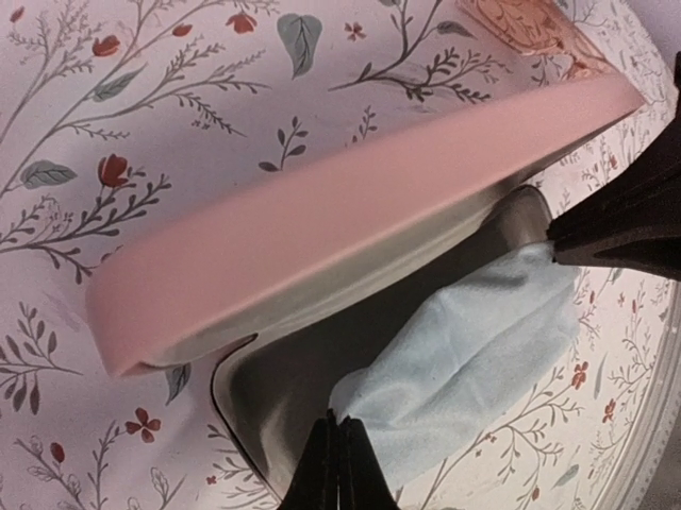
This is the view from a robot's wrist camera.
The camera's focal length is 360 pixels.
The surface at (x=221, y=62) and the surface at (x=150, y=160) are 4.7 cm apart.
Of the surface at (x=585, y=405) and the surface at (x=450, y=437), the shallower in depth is the surface at (x=450, y=437).
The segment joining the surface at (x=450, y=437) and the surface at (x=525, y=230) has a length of 10.0 cm.
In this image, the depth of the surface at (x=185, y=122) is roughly 11.5 cm.
